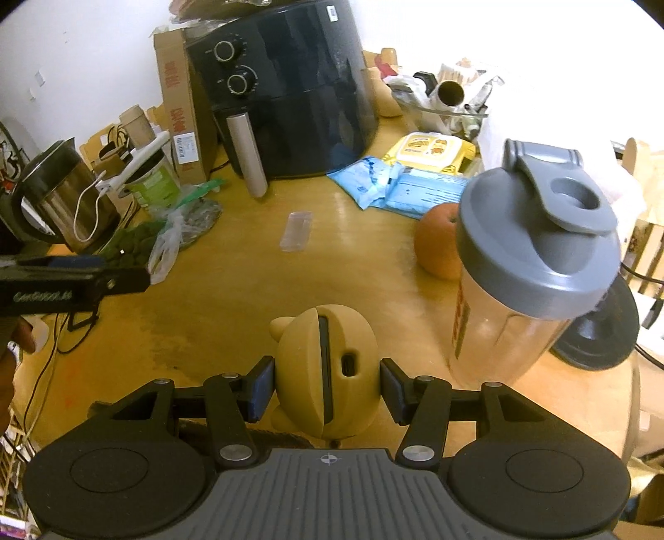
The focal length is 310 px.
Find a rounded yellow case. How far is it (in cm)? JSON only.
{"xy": [307, 353], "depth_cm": 12.2}
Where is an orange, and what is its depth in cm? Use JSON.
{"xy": [438, 241], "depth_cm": 28.0}
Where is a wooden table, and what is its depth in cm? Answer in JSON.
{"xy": [208, 332], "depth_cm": 34.2}
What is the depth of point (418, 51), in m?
0.50
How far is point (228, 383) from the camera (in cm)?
9.4
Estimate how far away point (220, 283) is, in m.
0.39
